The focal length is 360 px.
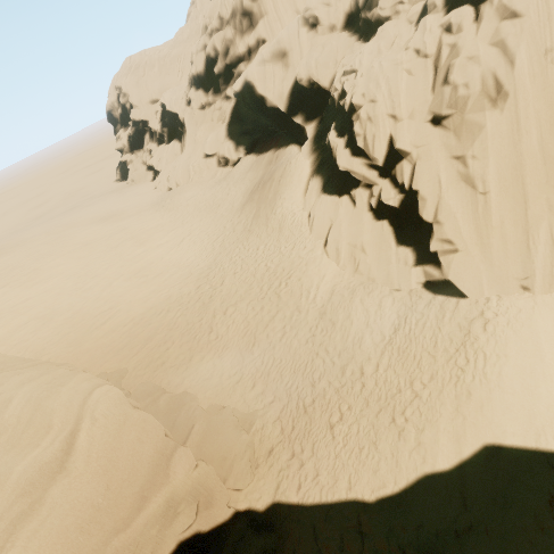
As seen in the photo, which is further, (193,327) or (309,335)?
(193,327)

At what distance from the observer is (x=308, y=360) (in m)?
13.5

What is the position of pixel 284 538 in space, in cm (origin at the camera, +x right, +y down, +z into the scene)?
(24, 679, 957)

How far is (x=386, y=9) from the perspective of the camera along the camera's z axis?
19.8m

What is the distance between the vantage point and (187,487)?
9.74 m

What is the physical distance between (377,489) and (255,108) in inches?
1243

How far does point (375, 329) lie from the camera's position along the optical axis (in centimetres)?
1290

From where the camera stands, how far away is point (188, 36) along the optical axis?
5396 cm

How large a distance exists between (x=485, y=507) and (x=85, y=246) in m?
28.9

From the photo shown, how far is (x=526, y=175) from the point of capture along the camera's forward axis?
11.9 m

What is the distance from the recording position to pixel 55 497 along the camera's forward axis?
8.49 metres

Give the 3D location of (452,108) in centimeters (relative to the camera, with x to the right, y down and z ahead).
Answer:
(681, -652, 1350)

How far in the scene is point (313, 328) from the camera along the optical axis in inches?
569

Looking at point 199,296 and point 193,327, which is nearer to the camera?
point 193,327

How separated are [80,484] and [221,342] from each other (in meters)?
7.81

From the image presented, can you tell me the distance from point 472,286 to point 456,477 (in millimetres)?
5716

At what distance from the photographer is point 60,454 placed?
9.11 metres

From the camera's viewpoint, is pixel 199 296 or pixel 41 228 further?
pixel 41 228

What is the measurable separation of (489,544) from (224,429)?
800cm

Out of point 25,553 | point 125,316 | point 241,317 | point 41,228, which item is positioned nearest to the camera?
point 25,553

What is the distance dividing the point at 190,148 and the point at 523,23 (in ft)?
116

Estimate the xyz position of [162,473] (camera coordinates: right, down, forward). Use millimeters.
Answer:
(-2854, 4954, 9512)

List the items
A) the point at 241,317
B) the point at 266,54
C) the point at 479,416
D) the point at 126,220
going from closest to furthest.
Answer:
the point at 479,416, the point at 241,317, the point at 266,54, the point at 126,220
